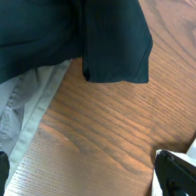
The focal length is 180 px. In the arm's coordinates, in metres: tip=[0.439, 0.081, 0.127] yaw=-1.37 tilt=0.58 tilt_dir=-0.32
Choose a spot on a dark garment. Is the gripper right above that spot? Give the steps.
Dark garment: pixel (16, 38)
Where the gripper would land: (49, 128)
Offset right in the image ≈ -0.039 m
Offset up in the image ≈ 0.095 m
Image right, in the arm's axes = (cos(yaw), sin(yaw)) = (cos(-1.37), sin(-1.37)) = (0.199, -0.980)
Image up, in the arm's axes = (-sin(yaw), cos(yaw)) = (0.980, 0.199)
Move = offset right × image right + offset up × image up = -0.039 × (0.199, -0.980) + 0.095 × (0.980, 0.199) = (0.085, 0.057) m
Goal = tip + move = (0.439, 0.081) + (0.085, 0.057) = (0.524, 0.138) m
Length of the move = √(0.085² + 0.057²) = 0.102 m
Lined up (within 0.02 m)? 0.102 ≥ 0.02, so no
